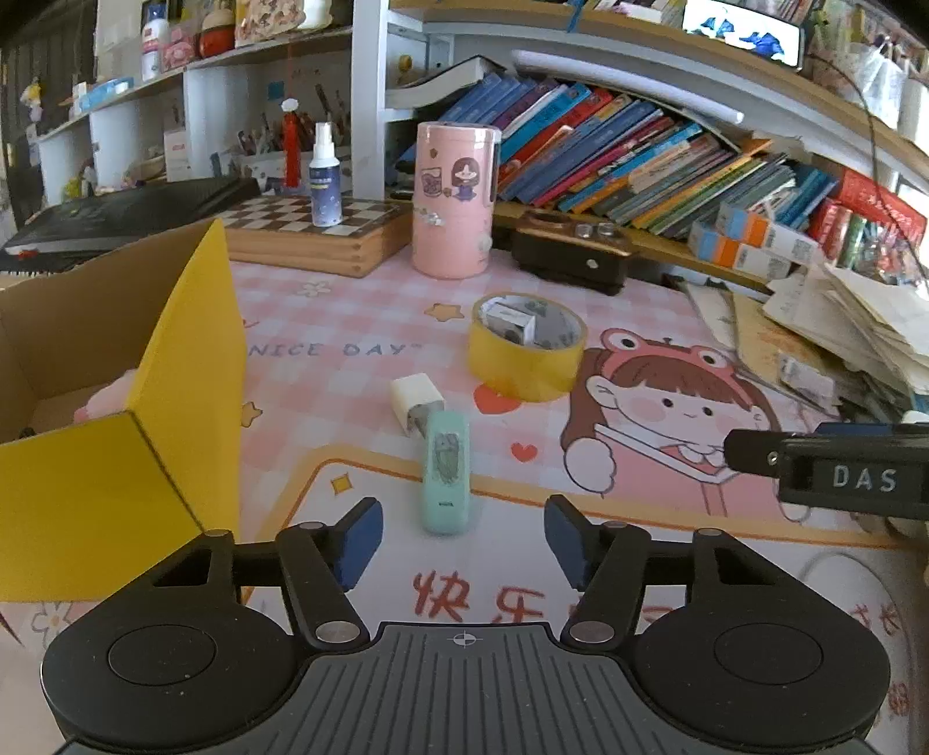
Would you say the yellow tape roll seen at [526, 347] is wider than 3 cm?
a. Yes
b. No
a
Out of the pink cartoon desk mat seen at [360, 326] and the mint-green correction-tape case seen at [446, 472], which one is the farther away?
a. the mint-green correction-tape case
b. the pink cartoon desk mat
b
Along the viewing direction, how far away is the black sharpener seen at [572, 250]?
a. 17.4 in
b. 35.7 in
a
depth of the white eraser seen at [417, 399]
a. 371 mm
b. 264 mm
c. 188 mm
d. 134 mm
b
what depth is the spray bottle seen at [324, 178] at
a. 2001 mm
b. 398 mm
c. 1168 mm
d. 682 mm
b
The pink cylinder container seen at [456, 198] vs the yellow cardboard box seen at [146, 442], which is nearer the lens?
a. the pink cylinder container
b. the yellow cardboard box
b
